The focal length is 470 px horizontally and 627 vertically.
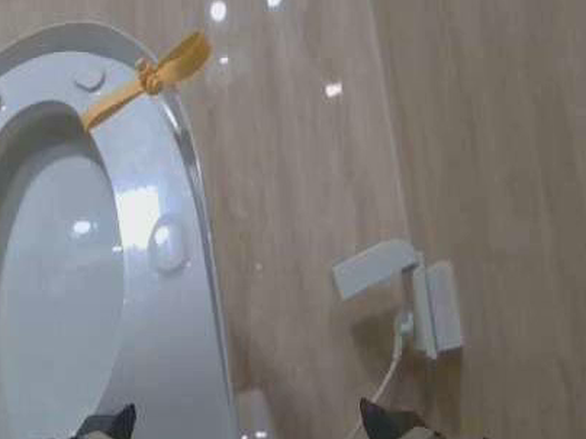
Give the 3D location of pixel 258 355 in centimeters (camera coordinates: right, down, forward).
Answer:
(-5.6, 16.4, 73.7)

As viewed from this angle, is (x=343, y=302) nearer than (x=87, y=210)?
No

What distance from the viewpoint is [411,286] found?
64.0 centimetres

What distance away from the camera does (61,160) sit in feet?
1.722

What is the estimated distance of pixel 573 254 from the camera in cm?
36.4

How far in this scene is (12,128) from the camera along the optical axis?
51.0 cm

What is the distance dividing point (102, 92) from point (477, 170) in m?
0.403

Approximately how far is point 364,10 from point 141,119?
472mm

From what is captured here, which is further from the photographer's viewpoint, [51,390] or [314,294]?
[314,294]

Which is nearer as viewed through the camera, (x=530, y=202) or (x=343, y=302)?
(x=530, y=202)

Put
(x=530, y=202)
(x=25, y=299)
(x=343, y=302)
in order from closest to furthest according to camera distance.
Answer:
1. (x=530, y=202)
2. (x=25, y=299)
3. (x=343, y=302)

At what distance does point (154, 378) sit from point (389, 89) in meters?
0.547

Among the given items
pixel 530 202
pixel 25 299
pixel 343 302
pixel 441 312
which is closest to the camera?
pixel 530 202

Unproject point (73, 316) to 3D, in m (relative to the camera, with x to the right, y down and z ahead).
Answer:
(-0.231, 0.076, 0.463)

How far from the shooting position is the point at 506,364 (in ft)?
1.578

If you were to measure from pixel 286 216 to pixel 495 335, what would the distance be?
358 millimetres

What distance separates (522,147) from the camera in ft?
1.374

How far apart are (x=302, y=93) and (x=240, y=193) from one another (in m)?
0.162

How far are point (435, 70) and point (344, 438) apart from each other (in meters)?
0.415

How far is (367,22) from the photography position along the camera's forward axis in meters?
0.821

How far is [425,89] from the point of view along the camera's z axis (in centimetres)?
63.1

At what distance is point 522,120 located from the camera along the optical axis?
41.6 cm

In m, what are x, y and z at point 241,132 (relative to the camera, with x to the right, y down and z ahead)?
(-0.089, -0.108, 0.793)
